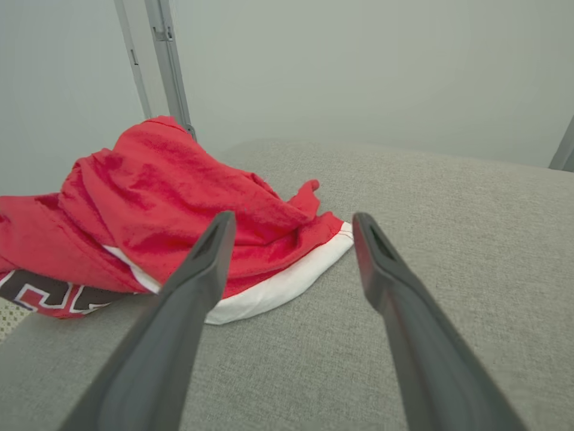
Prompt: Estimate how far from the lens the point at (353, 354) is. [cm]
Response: 19.1 cm

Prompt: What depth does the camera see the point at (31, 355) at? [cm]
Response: 20.3 cm

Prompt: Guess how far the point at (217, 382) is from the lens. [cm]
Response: 18.2 cm

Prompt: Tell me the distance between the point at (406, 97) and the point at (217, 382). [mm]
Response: 694 mm

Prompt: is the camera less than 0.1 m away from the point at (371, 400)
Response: No

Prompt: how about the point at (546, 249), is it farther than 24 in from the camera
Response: No

